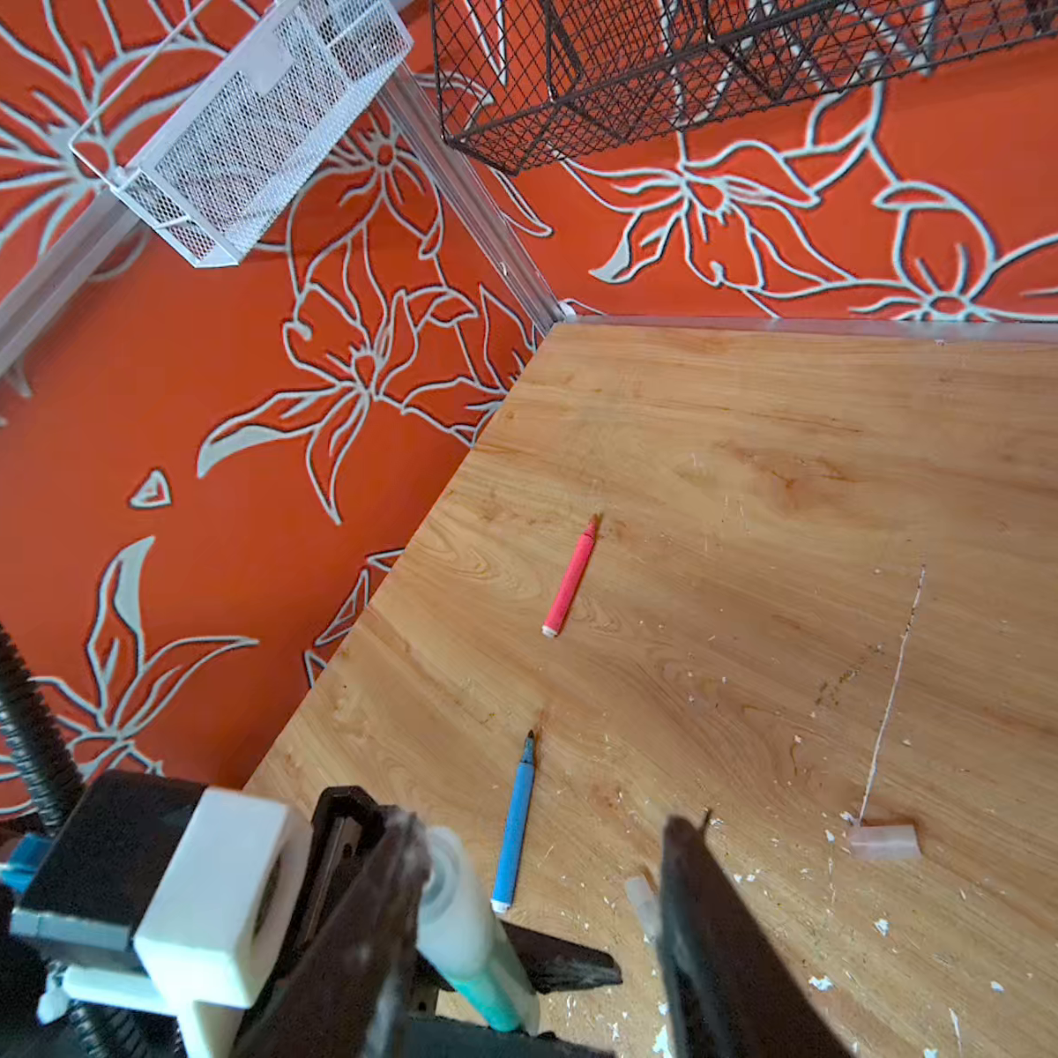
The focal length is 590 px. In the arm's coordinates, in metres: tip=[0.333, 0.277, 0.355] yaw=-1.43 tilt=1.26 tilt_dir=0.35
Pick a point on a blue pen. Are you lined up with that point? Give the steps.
Blue pen: pixel (527, 762)
Going straight down, the gripper lands at: (893, 1002)
Gap right in the image ≈ -0.219 m
Gap up in the image ≈ 0.157 m
Image right, in the arm's axes = (cos(yaw), sin(yaw)) = (cos(-1.43), sin(-1.43)) = (0.140, -0.990)
Image up, in the arm's axes = (-sin(yaw), cos(yaw)) = (0.990, 0.140)
Move = gap right * image right + gap up * image up = -0.219 * (0.140, -0.990) + 0.157 * (0.990, 0.140) = (0.125, 0.239) m
New position = tip + move = (0.333, 0.277) + (0.125, 0.239) = (0.458, 0.516) m
Length of the move = sqrt(0.125^2 + 0.239^2) = 0.270 m
Lined up (within 0.02 m)? 0.270 >= 0.02, so no
